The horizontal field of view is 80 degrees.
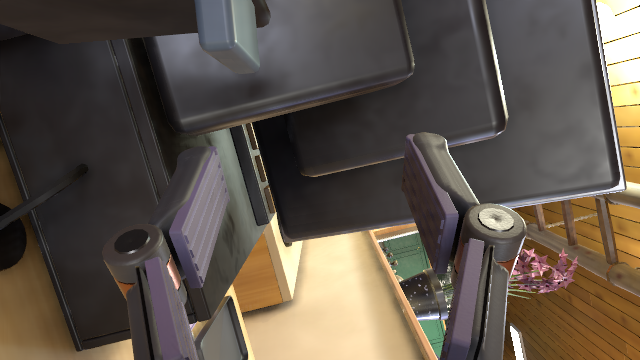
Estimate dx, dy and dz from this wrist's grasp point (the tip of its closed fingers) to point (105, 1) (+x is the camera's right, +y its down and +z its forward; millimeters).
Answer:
(-82, -71, 15)

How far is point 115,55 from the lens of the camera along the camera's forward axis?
0.259m

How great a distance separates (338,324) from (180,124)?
1154mm

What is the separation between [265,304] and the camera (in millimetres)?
1538

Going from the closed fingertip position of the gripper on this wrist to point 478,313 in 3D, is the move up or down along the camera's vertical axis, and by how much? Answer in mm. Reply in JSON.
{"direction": "down", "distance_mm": 26}

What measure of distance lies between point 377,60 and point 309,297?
1.402m

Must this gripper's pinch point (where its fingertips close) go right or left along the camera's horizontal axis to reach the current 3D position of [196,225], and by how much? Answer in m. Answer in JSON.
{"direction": "left", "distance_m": 0.034}

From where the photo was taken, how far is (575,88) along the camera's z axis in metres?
0.321

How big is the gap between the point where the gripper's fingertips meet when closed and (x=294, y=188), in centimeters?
28.6

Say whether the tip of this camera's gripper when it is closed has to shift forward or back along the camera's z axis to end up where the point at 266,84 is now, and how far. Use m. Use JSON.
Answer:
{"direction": "forward", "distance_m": 0.146}

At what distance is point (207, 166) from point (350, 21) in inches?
8.09

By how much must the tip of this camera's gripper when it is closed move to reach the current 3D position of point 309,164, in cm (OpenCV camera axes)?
(-0.8, -1.6, 23.9)

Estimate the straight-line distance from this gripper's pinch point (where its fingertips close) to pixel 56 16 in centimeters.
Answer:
13.3

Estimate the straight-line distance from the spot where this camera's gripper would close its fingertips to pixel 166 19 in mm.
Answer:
110

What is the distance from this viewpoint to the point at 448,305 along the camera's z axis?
6.321 m

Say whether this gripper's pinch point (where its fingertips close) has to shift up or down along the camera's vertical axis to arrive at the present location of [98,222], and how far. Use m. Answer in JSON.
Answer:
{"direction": "down", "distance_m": 0.029}

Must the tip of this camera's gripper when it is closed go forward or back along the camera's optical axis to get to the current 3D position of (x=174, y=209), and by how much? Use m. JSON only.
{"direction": "back", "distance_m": 0.028}

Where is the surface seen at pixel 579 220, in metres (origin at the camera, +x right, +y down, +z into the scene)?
(2.037, 0.318, 3.024)

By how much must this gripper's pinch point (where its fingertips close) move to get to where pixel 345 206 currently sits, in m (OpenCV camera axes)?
(0.029, 0.027, 0.270)

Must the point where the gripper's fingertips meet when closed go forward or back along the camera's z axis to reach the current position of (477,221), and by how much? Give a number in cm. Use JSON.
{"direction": "back", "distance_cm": 3.8}
